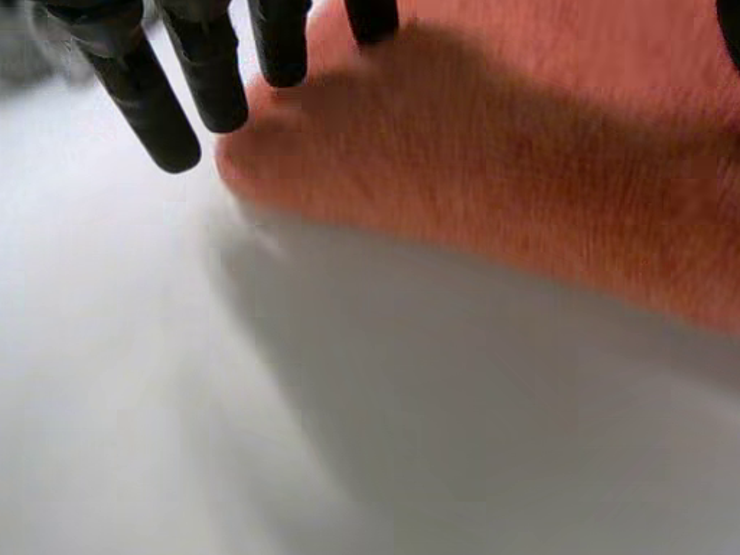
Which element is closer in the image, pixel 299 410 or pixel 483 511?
pixel 483 511

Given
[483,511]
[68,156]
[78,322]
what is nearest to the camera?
[483,511]

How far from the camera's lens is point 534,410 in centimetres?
14.5

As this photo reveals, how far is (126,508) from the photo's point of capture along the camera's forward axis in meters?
0.169

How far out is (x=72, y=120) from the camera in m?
0.320

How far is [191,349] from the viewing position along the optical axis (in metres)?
0.192

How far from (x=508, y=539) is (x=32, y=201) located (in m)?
0.269

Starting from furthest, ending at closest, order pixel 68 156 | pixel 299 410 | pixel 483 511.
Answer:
pixel 68 156 > pixel 299 410 > pixel 483 511

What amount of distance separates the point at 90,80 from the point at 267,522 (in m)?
0.293

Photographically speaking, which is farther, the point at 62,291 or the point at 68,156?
the point at 68,156

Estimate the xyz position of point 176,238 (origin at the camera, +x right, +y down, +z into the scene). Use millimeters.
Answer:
(-75, -15, 224)

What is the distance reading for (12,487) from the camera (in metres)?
0.184

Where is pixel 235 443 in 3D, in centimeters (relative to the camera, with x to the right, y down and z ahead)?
(-4.0, 4.9, 16.8)

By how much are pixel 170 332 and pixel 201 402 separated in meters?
0.032

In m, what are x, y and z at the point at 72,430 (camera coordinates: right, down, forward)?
(-0.100, 0.051, 0.191)

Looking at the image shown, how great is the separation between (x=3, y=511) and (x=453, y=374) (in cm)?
14.8

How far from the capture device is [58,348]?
216mm

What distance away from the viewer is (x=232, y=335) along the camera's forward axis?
188 mm

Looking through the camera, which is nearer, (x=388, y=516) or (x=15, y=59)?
(x=388, y=516)

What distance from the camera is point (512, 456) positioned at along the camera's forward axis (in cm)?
14.0

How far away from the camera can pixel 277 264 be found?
198 millimetres

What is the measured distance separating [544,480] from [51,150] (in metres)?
0.297

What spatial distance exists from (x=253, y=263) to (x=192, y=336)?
32mm
